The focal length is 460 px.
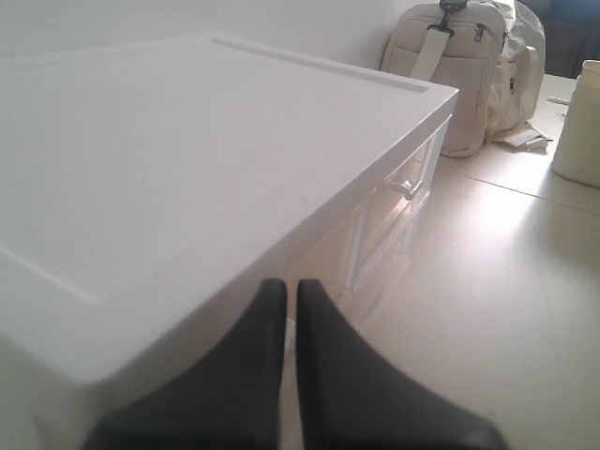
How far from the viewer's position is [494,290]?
0.56 m

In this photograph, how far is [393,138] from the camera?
25.7cm

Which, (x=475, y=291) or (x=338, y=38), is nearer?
(x=475, y=291)

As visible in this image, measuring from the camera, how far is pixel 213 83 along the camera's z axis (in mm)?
332

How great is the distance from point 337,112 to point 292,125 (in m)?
0.04

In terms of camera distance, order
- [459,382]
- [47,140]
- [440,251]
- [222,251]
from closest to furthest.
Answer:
[222,251] → [47,140] → [459,382] → [440,251]

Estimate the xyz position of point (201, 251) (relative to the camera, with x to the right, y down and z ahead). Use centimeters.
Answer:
(-3.1, 1.5, 14.6)

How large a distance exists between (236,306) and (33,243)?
67 millimetres

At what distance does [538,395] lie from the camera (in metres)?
0.42

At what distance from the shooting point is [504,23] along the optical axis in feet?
3.03

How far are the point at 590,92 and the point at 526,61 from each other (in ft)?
1.15

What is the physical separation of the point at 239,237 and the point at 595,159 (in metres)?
0.97

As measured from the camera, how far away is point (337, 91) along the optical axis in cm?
34.1

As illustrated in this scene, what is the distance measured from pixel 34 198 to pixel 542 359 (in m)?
0.47

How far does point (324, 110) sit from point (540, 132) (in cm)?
109.6

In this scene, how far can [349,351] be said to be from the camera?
7.8cm

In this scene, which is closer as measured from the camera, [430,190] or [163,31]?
[163,31]

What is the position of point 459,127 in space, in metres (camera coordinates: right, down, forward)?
(0.339, -0.162, 0.974)

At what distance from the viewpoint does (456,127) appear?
0.97m

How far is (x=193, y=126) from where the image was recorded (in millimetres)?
253

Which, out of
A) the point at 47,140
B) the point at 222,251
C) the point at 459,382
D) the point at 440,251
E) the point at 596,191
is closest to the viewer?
the point at 222,251

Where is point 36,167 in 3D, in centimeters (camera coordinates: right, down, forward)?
(-10.9, -1.5, 19.3)

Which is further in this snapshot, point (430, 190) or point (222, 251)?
point (430, 190)
